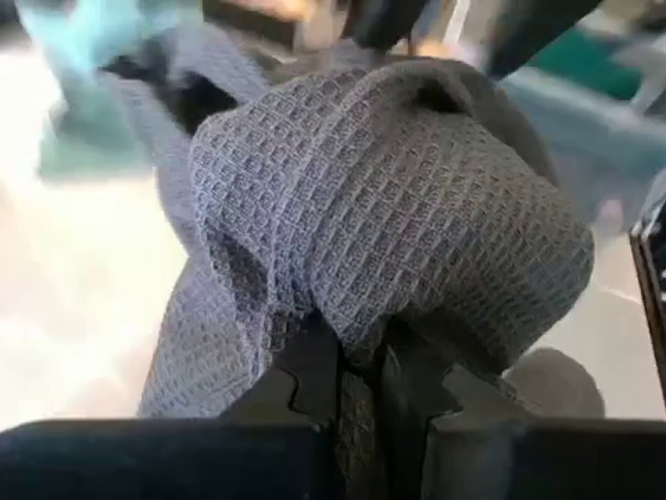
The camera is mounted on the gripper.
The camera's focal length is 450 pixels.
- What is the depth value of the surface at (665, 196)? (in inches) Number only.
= 16.0
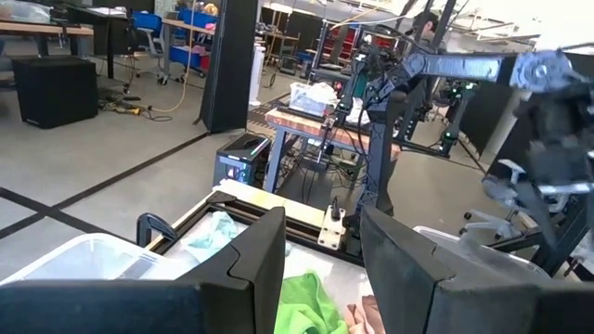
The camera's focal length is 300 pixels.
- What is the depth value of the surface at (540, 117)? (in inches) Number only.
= 16.1
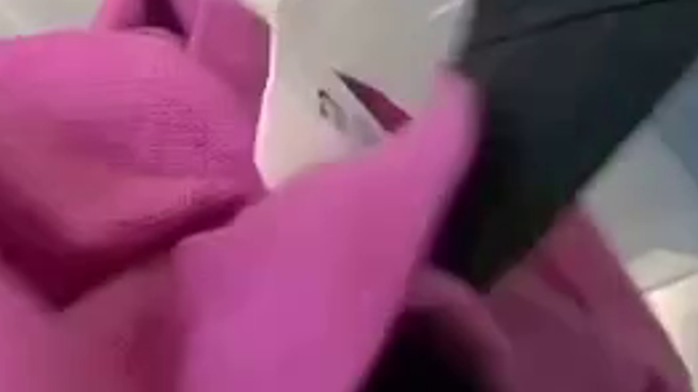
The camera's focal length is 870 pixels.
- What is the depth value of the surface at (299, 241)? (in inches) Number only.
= 3.6
